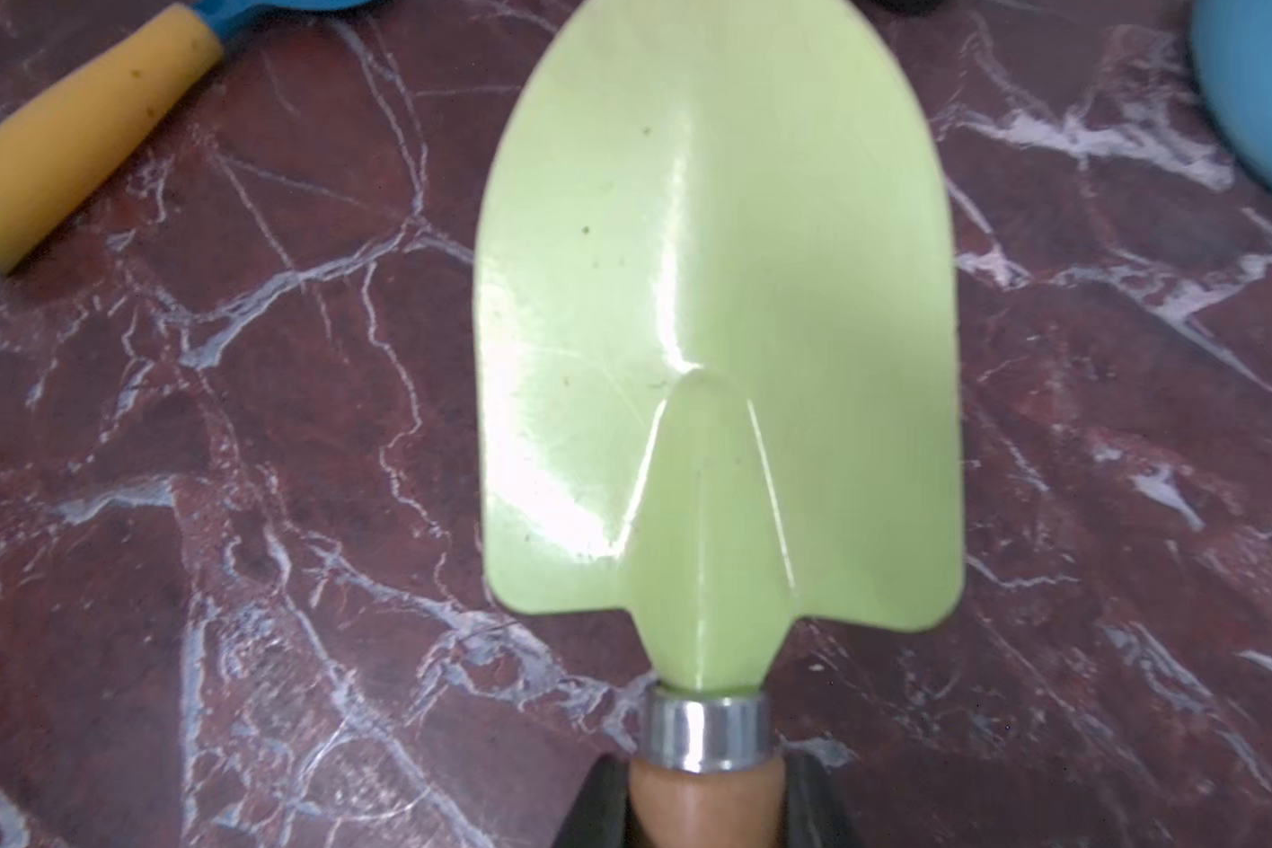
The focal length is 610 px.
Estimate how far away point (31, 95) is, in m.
0.213
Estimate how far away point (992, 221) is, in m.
0.232
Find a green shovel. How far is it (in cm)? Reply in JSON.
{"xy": [719, 303], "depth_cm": 8.6}
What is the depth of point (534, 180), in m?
0.087
